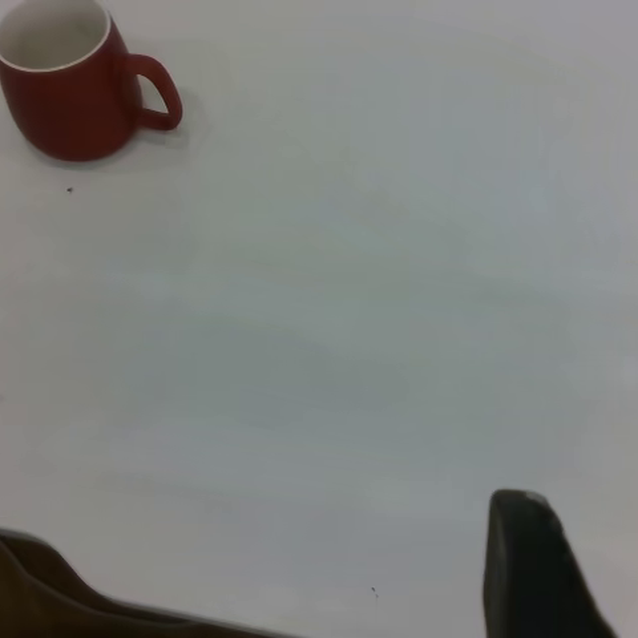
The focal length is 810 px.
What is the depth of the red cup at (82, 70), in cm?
55.0
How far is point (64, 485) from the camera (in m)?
0.478
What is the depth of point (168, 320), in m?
0.531
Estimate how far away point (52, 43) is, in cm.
56.9
